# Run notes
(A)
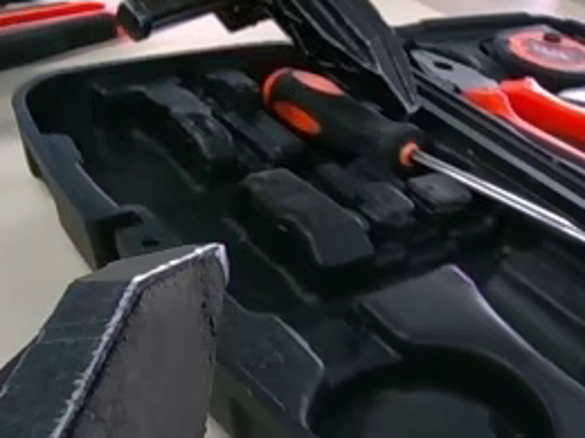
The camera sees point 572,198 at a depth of 28.4 cm.
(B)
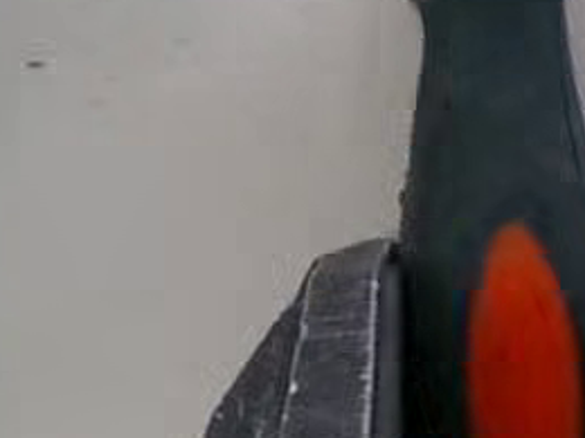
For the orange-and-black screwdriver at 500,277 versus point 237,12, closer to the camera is the orange-and-black screwdriver at 500,277.
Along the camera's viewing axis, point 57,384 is 11.0 cm out.
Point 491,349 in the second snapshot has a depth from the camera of 8.3 cm.
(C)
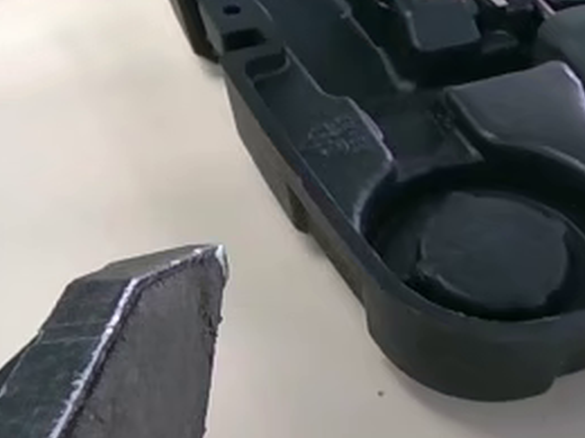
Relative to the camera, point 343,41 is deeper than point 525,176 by 6.2 cm.
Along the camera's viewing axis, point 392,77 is 25.0 cm out.
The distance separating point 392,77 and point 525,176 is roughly 6.1 cm.
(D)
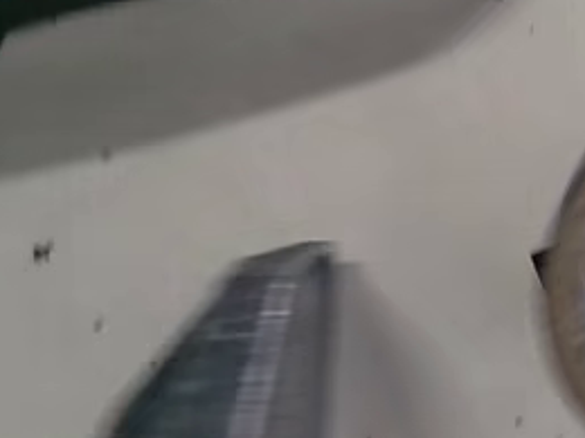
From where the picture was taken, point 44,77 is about 12.5 cm away.
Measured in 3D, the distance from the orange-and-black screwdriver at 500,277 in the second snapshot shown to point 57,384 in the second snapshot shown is 5.5 cm.
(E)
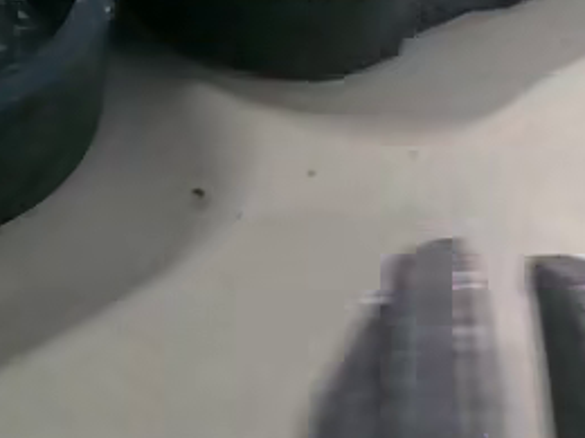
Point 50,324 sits 12.1 cm from the camera.
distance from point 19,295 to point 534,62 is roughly 10.3 cm
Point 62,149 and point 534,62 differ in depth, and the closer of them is point 62,149.
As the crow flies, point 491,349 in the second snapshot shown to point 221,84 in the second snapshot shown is 5.6 cm.
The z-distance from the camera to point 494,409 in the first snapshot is 21.5 cm.
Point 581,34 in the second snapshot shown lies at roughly 10.9 cm from the camera.
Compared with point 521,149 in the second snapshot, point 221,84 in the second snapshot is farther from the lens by 2.7 cm.
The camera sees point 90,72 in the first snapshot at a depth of 33.6 cm.
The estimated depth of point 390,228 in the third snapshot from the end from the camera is 19.7 cm.
